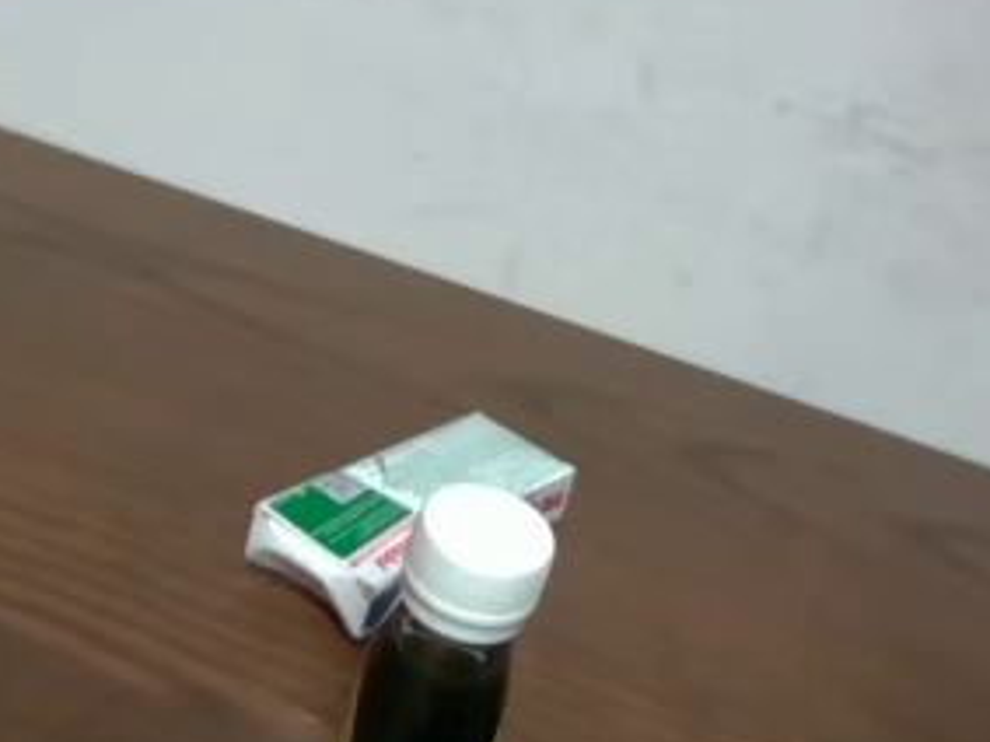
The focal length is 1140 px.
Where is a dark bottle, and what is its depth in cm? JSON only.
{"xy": [481, 551], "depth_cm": 23.0}
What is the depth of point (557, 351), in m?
0.586
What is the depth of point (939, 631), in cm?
46.7
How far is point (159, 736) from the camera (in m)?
0.310
